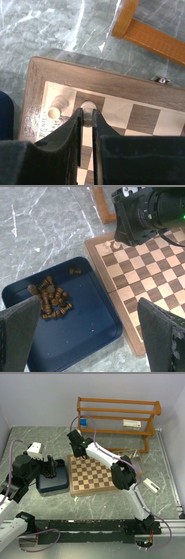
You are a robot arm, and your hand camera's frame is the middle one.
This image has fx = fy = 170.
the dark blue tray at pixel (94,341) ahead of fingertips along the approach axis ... 4 cm
